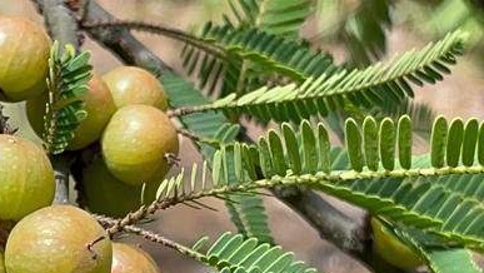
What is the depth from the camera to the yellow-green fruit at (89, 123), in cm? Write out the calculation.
Opposite edges: (31, 128), (113, 100)
True span across the line of sight ~ 2.1 cm
Span in the image = sqrt((113 - 31)**2 + (128 - 100)**2) = 87 px
Focal length ~ 2580 px
Depth = focal length * true span / span in the image = 2580 * 2.1 / 87 = 62.3 cm
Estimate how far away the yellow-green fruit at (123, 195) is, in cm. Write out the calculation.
Opposite edges: (82, 171), (154, 199)
True span across the line of sight ~ 1.9 cm
Span in the image = sqrt((154 - 82)**2 + (199 - 171)**2) = 77 px
Depth = focal length * true span / span in the image = 2580 * 1.9 / 77 = 63.7 cm
